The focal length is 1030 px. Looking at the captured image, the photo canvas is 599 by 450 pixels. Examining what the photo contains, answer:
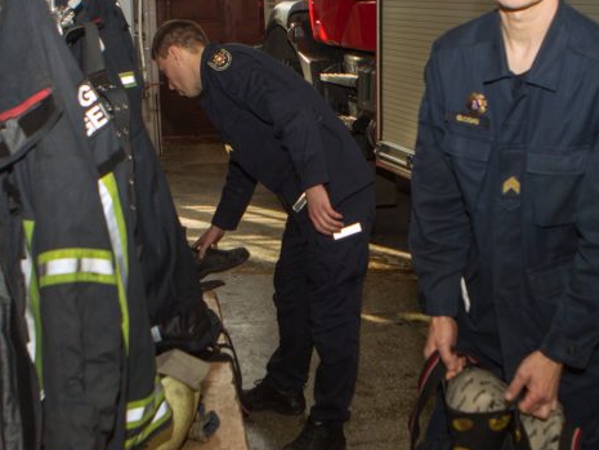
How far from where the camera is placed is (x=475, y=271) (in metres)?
2.79

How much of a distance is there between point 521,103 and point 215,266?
2.22m

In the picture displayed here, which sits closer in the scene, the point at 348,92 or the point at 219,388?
the point at 219,388

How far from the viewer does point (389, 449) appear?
13.8ft

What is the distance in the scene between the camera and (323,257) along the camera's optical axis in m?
4.04

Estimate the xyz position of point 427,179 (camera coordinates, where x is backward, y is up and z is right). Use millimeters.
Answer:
(-2808, 124, 351)

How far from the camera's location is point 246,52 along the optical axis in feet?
13.1

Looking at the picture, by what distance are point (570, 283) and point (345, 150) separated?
5.65ft

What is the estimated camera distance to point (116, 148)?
2.14 m

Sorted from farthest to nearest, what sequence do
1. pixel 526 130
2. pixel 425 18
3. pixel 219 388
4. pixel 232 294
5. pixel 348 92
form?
1. pixel 348 92
2. pixel 232 294
3. pixel 425 18
4. pixel 219 388
5. pixel 526 130

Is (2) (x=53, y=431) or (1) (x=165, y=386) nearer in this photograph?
(2) (x=53, y=431)

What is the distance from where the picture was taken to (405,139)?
5.87 m

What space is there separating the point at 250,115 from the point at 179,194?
563cm

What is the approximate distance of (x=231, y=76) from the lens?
3943 mm

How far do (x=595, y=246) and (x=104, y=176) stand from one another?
46.8 inches

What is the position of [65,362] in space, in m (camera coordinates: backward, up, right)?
(-1.95, -0.26, -0.44)

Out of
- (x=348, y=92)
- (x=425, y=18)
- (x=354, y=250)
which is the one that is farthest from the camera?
(x=348, y=92)

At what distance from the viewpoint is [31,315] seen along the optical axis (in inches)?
79.7

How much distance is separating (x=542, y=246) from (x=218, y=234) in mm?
2161

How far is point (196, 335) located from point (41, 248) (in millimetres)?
1349

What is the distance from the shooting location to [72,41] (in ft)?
8.93

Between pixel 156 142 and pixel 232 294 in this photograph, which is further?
pixel 156 142

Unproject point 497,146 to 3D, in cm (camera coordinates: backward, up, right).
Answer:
(-259, 20, 51)
